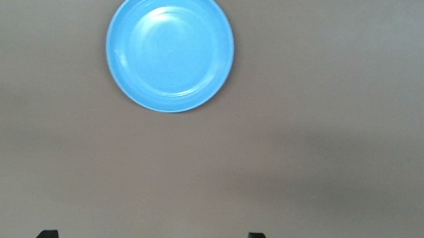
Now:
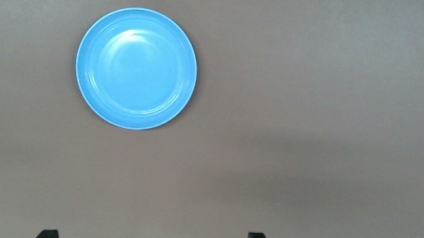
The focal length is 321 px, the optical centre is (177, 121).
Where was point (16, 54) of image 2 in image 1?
[46, 32]
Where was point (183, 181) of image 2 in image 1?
[214, 168]
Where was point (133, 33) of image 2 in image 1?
[167, 11]
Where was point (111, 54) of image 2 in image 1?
[143, 32]
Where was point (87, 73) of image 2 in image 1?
[118, 53]
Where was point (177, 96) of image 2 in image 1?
[211, 78]
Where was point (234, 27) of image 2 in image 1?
[275, 5]
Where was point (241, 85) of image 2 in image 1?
[280, 68]
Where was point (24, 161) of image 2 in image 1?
[53, 141]
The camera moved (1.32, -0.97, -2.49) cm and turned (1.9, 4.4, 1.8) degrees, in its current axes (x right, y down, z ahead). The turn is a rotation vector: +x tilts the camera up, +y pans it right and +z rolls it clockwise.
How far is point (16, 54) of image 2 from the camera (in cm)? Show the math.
Match in image 1: (46, 32)
Lens distortion: small
Without the rotation = (46, 32) rotated by (-1.9, -4.4, -1.8) degrees = (15, 45)
Parallax in y = 45 − 54 = -9 px, too small to triangulate
Estimated depth ≈ 54.4 cm
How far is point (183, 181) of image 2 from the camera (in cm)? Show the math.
Match in image 1: (214, 168)
Lens distortion: small
Without the rotation = (214, 168) rotated by (-1.9, -4.4, -1.8) degrees = (191, 178)
Parallax in x = 191 − 183 = 8 px, too small to triangulate
Estimated depth ≈ 59.2 cm
